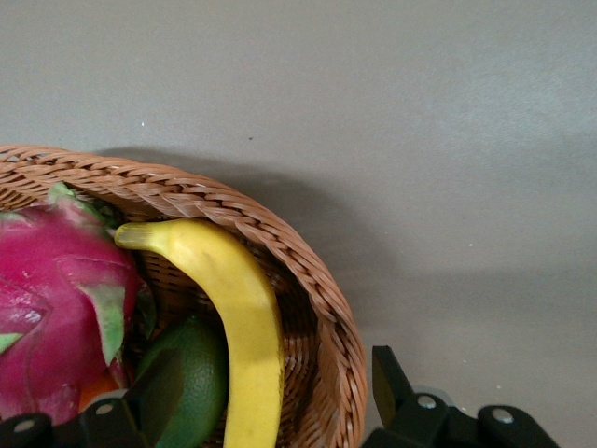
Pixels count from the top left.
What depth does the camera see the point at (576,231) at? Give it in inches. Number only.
8.9
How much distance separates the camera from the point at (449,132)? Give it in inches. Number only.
9.0
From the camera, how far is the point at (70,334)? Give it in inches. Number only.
7.4
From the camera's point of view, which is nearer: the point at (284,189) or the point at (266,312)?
point at (266,312)
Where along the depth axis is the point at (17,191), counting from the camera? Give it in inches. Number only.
8.8
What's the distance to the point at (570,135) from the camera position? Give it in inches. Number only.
8.5
